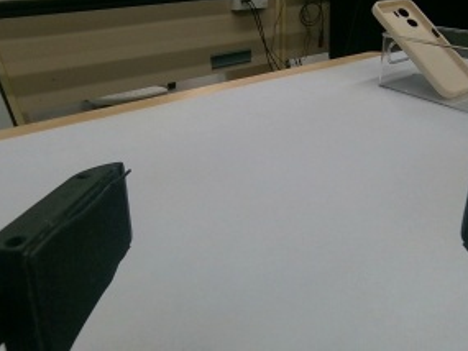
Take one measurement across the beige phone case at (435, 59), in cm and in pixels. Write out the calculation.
Physical size ≈ 17.2 cm
Endpoints: (385, 1), (466, 94)
Size in pixels = √((466 − 385)² + (94 − 1)²) = 123 px
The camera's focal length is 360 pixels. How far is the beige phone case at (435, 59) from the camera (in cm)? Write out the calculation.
Depth = focal length × physical size / size in pixels = 360 × 17.2 / 123 = 50.3 cm
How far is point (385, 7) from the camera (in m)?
0.502
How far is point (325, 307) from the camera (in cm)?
18.9
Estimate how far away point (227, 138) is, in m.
0.376
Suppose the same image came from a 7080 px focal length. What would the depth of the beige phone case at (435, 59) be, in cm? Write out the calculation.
Depth = focal length × physical size / size in pixels = 7080 × 17.2 / 123 = 990.0 cm
